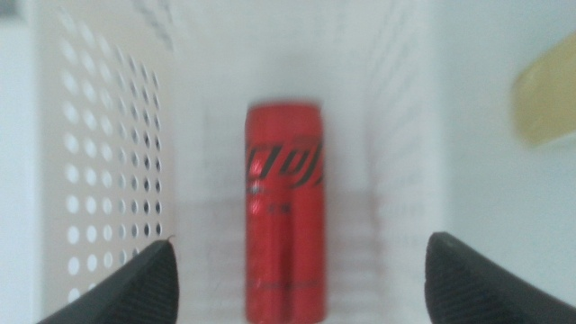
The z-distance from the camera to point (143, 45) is 27.8 cm.
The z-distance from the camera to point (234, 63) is 30.6 cm.
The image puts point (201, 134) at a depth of 30.5 cm.
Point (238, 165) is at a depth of 30.2 cm.
